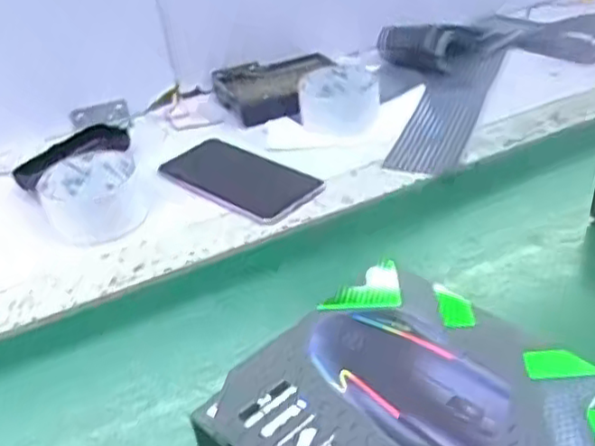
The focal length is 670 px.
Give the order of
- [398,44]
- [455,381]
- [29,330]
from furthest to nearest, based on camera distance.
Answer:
[398,44] → [29,330] → [455,381]

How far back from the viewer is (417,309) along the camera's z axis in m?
0.384

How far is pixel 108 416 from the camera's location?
410 mm

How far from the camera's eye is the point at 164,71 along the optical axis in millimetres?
722

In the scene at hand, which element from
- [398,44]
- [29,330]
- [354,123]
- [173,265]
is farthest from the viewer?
[398,44]

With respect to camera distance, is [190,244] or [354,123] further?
[354,123]

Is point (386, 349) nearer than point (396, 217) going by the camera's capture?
Yes

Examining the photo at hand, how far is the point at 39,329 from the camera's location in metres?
0.484

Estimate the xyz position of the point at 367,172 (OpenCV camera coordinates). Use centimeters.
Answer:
(6.3, -4.5, 59.7)

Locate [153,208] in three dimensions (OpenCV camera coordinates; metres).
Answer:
(-0.124, -0.013, 0.589)

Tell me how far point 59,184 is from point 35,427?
9.23 inches

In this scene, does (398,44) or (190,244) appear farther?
(398,44)

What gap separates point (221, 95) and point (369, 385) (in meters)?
0.455

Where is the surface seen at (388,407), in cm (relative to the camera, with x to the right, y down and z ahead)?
(4.5, 9.1, 32.8)

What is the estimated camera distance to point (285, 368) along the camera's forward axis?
0.351 m

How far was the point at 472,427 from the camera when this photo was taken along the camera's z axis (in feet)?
1.036

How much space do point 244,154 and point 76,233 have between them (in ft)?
0.558

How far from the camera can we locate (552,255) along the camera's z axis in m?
0.498

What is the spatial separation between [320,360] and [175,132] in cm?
40.9

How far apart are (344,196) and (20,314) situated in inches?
10.54

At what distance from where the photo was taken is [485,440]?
1.018ft

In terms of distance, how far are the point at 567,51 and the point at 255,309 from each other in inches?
22.38

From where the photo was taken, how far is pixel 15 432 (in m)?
0.411
